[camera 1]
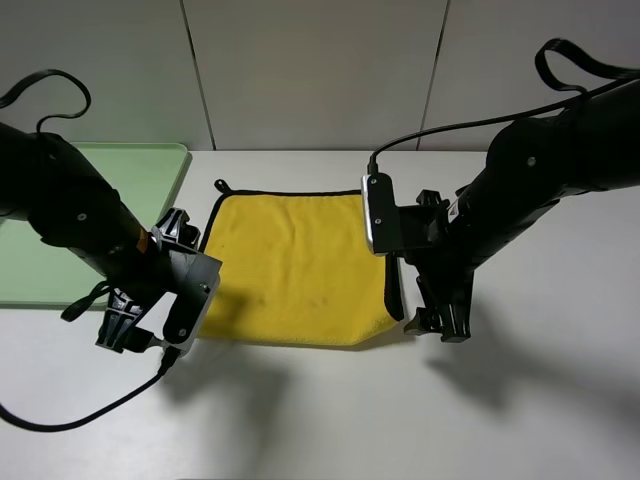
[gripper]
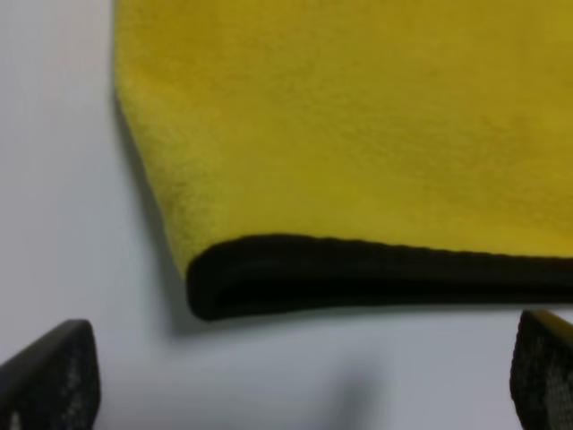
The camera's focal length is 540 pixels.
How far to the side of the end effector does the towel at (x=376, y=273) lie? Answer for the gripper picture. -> It's 2.0 cm to the right.
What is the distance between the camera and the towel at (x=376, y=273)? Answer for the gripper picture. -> The depth is 14.3 cm.
